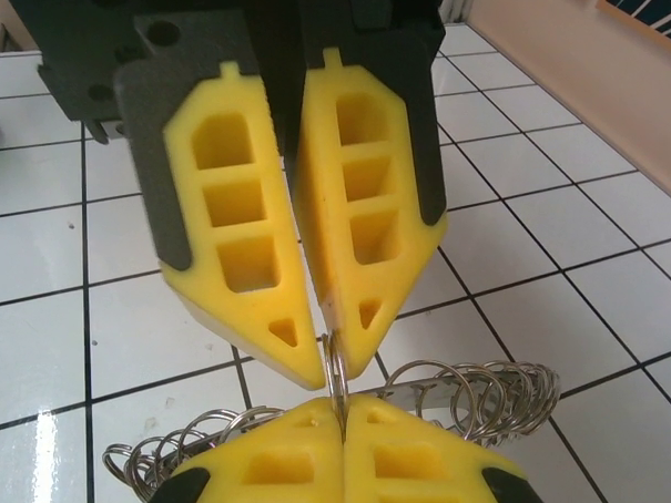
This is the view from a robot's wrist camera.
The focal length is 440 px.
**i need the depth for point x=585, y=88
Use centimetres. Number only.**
61.0

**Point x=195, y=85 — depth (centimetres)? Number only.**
8.3

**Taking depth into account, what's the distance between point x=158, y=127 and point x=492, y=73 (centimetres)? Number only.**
66.6

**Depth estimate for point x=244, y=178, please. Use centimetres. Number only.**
8.4

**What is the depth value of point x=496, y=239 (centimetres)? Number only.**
42.2

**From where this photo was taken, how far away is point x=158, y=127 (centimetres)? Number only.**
8.1

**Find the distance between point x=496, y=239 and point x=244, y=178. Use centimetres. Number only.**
38.0

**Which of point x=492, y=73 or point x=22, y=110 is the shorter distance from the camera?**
point x=22, y=110

